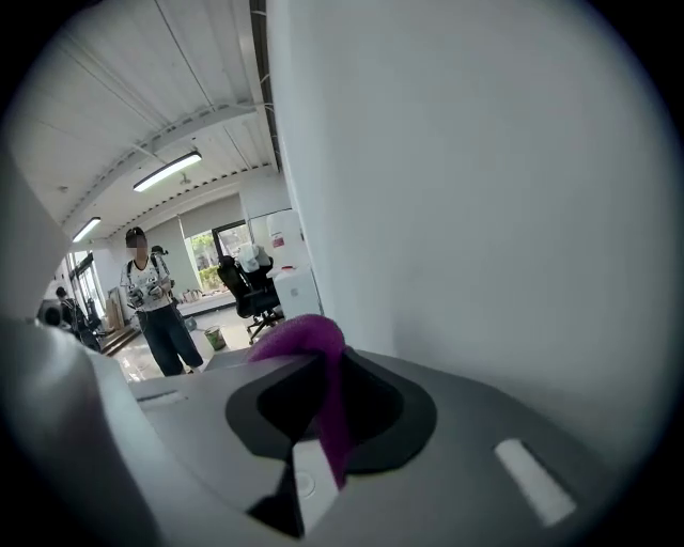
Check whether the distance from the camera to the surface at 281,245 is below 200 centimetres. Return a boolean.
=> true
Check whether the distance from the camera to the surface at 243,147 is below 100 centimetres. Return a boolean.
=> false
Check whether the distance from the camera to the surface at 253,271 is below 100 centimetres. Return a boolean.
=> false
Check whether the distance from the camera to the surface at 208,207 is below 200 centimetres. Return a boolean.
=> false
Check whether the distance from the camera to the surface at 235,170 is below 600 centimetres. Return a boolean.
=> true
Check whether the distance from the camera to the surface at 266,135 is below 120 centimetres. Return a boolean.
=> false
